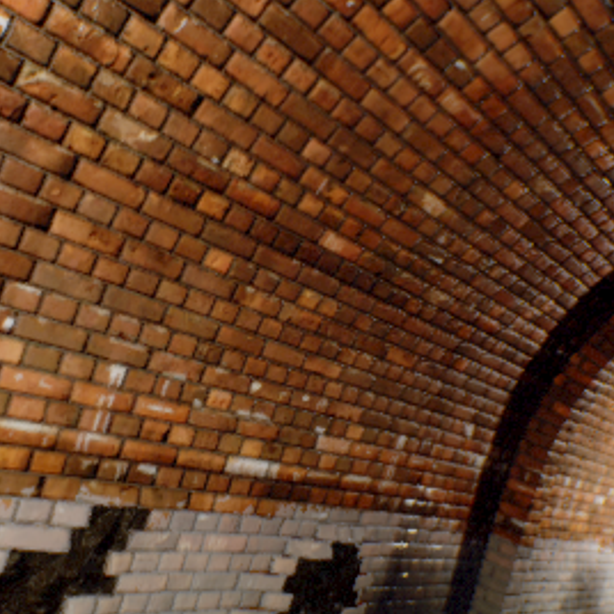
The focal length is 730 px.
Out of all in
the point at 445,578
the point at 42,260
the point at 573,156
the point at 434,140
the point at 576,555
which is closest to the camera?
the point at 42,260

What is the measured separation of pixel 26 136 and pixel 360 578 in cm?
317

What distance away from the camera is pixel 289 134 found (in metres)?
2.87

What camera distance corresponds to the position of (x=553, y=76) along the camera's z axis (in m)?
3.34

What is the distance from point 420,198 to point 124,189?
5.09ft

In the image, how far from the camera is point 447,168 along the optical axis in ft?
11.6

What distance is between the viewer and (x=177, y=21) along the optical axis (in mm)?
2316

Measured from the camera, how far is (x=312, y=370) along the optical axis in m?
3.65

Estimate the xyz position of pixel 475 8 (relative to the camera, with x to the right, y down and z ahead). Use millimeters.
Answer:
(568, -1068, 2866)

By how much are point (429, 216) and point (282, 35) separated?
1395mm

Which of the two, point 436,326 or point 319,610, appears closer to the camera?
point 319,610

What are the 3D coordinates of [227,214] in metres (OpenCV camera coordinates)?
(-0.33, -0.36, 2.89)

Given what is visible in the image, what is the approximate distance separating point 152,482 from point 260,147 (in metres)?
1.42

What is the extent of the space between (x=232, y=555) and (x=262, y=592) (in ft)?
1.17

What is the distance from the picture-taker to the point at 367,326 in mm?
3864

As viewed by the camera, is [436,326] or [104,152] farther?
[436,326]

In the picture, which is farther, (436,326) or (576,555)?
(576,555)

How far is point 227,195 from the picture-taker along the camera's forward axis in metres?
2.85

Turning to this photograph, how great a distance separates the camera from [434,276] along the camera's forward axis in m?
4.03

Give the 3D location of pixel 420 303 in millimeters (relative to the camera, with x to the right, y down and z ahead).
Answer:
(560, -7, 4091)

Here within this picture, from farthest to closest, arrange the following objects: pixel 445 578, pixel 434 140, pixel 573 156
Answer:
pixel 445 578, pixel 573 156, pixel 434 140

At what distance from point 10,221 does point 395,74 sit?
1567 mm

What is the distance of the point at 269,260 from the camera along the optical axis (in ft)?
10.4
